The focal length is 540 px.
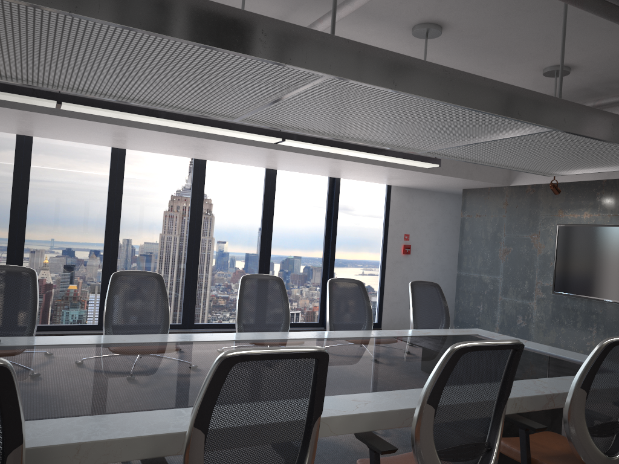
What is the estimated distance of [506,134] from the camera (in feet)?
11.9

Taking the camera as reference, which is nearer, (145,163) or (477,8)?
(477,8)

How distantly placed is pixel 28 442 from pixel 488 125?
2985 millimetres

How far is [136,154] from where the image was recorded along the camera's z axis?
24.7ft

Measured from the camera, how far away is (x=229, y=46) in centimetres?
231

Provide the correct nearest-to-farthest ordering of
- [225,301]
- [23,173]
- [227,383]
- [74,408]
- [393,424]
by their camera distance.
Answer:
[227,383] → [74,408] → [393,424] → [23,173] → [225,301]

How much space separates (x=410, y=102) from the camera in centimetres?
300

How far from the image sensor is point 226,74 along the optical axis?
8.94 feet

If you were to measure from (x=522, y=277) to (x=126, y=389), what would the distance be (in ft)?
21.9

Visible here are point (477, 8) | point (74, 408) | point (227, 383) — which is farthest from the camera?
point (477, 8)

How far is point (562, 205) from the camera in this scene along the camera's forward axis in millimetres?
7355

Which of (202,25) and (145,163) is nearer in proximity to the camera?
(202,25)

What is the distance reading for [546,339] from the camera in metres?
7.43

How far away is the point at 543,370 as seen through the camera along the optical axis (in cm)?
358

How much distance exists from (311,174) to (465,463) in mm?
6810

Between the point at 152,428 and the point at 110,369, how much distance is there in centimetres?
92

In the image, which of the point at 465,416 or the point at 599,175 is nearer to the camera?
the point at 465,416

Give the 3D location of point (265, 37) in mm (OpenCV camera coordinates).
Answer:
(-198, -867, 2385)

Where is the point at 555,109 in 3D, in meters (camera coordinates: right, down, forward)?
(1.51, -0.75, 3.28)

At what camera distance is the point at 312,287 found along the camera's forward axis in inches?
349

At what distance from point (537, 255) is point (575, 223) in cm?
74

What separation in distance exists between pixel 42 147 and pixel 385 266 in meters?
5.69

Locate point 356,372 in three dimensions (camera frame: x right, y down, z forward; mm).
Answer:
(276, 827, 3155)
